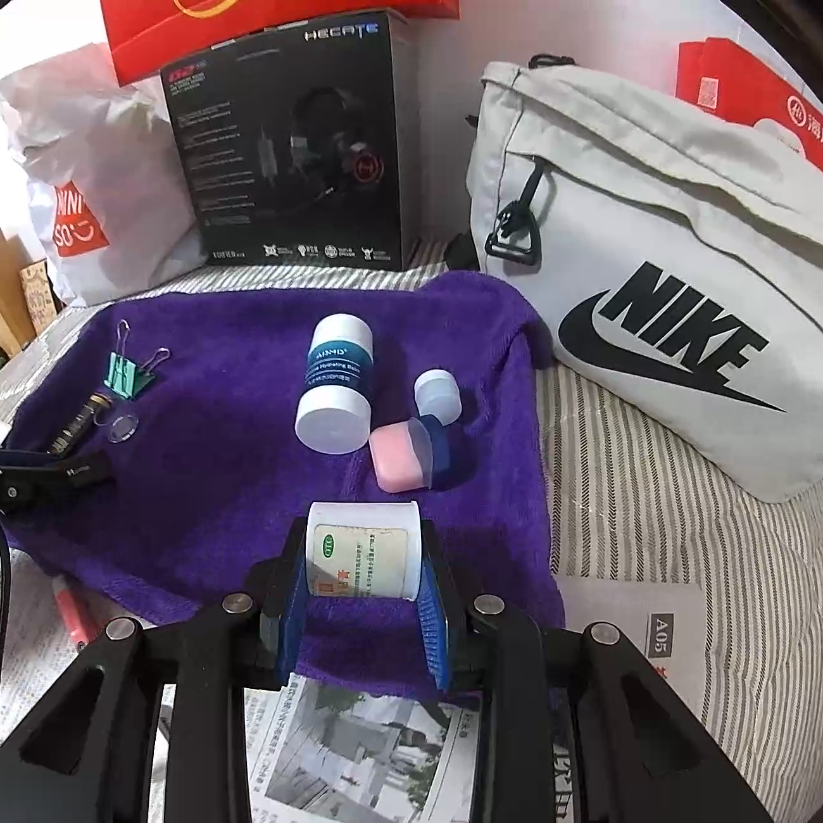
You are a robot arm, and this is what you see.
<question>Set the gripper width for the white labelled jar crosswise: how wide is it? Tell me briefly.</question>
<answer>I'd put it at 1.2 inches.</answer>
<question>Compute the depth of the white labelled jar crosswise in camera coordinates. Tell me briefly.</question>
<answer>Around 4.0 inches.</answer>
